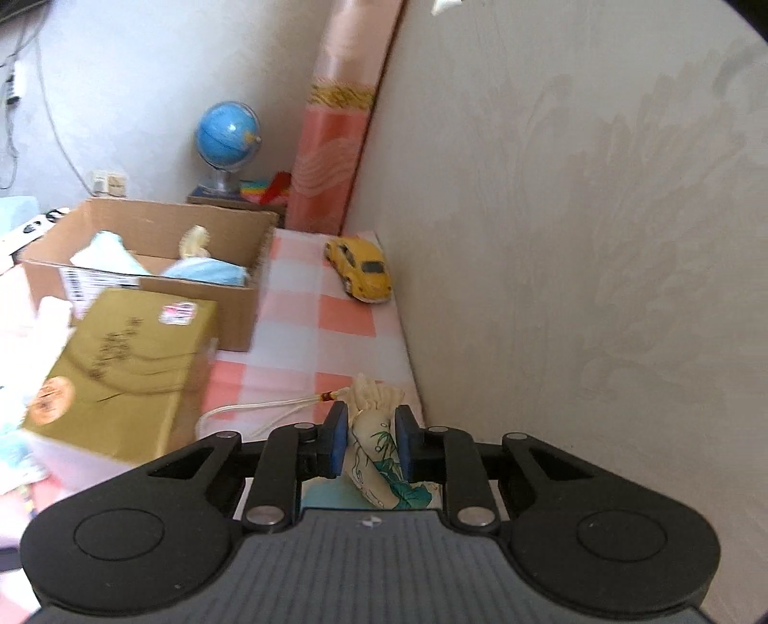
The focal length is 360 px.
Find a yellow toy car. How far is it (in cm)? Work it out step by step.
Pixel: (358, 260)
Edges: (342, 279), (383, 255)
Apparent span = sqrt((383 - 342)^2 + (279 - 255)^2) = 48 px
Real span: about 5.1 cm
Depth = focal length * real span / apparent span = 360 * 5.1 / 48 = 38.2 cm
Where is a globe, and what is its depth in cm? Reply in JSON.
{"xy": [228, 137], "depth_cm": 86.1}
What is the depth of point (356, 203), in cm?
76.8
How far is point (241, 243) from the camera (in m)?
0.343
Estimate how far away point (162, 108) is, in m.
0.903
